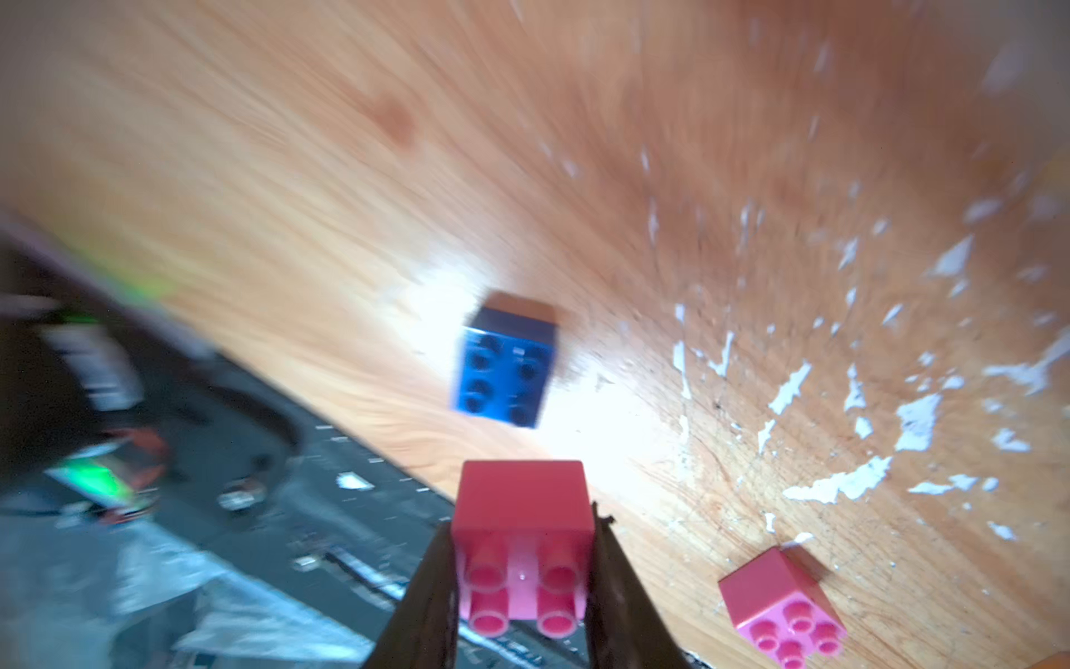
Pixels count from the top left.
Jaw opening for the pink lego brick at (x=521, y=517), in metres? roughly 0.029 metres
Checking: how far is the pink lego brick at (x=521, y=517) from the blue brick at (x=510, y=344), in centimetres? roughly 5.4 centimetres
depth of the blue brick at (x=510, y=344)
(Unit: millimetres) Somewhere near 122 millimetres.
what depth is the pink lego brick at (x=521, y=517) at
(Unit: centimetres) Roughly 7.9 centimetres from the viewpoint.
